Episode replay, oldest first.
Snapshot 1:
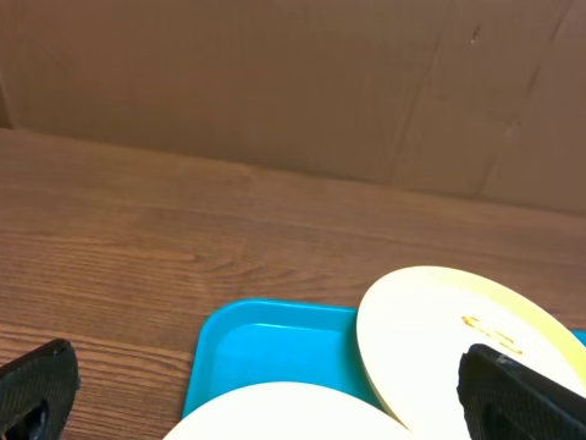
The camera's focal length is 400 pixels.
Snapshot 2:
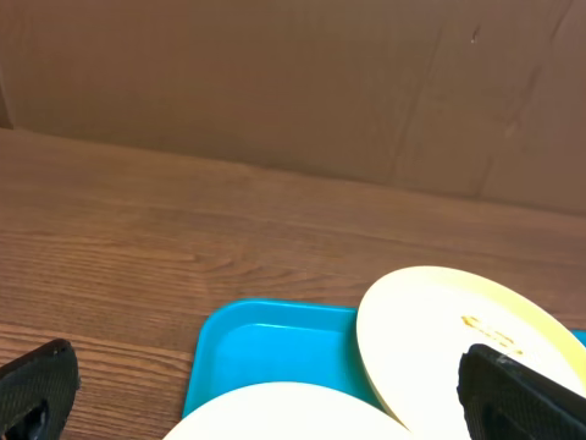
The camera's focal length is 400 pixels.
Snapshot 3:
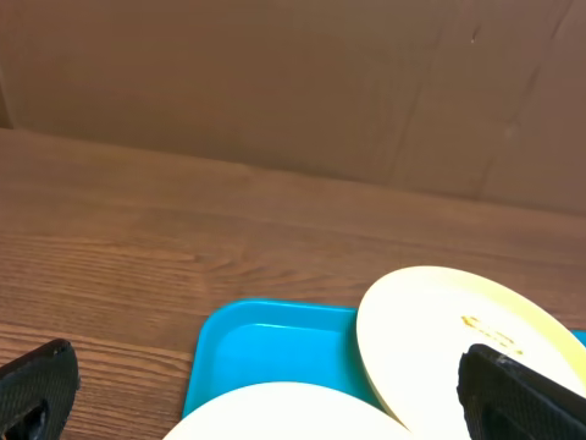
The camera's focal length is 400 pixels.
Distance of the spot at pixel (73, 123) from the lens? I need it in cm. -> ~63.0 cm
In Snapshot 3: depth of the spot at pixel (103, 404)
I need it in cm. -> ~24.5 cm
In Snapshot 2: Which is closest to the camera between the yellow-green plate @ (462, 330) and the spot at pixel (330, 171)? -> the yellow-green plate @ (462, 330)
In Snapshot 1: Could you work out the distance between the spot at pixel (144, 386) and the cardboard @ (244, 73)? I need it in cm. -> ~42.8 cm
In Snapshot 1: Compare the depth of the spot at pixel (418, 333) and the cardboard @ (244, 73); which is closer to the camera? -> the spot at pixel (418, 333)
